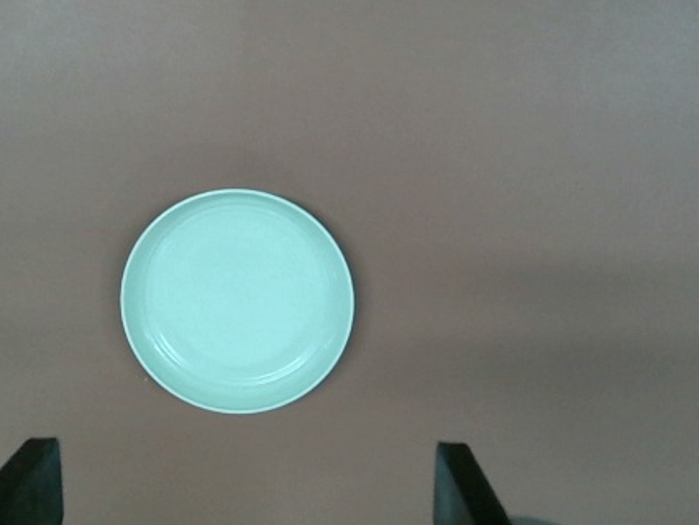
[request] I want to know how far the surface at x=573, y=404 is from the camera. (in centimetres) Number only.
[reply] 60.3
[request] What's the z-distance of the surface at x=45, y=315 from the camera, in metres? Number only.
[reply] 0.555
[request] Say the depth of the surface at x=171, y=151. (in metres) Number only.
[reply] 0.528
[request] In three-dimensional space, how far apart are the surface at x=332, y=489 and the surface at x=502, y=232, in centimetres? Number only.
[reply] 28.7
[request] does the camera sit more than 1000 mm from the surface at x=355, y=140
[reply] No.
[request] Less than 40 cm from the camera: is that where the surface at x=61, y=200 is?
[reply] No.
